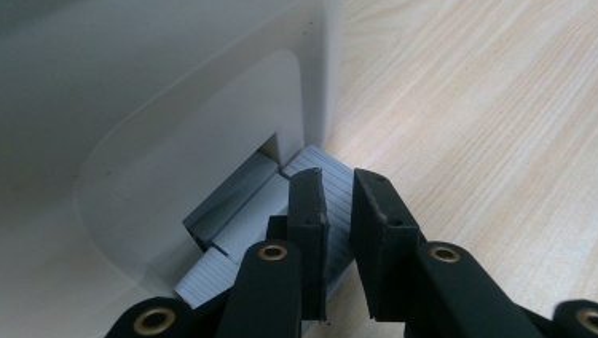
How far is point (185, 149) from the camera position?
67 millimetres

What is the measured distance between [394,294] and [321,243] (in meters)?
0.018

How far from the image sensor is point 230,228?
92mm

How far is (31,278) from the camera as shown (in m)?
0.067

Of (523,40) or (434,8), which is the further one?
(434,8)

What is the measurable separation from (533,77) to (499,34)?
0.127 ft

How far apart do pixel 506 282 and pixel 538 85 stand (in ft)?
0.343

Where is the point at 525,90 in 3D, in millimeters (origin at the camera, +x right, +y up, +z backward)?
(107, 37, -160)

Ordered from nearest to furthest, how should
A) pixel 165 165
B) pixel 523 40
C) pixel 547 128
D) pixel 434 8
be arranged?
pixel 165 165 → pixel 547 128 → pixel 523 40 → pixel 434 8

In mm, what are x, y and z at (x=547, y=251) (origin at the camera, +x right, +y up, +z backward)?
(83, -27, -112)

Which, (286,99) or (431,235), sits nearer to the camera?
(286,99)

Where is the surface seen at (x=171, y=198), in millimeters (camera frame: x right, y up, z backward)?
(-26, -6, -71)

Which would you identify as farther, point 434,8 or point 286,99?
point 434,8

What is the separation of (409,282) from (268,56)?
5.9 centimetres

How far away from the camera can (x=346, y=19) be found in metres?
0.212

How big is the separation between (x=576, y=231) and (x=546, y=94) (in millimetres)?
72

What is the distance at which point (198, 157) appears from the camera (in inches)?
2.82

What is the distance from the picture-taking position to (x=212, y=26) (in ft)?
0.222

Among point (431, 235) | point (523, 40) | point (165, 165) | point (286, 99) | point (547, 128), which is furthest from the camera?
point (523, 40)

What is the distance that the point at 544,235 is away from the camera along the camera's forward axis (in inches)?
4.56

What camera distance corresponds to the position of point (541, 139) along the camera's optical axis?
14.1 cm

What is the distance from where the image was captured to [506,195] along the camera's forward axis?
0.127 m
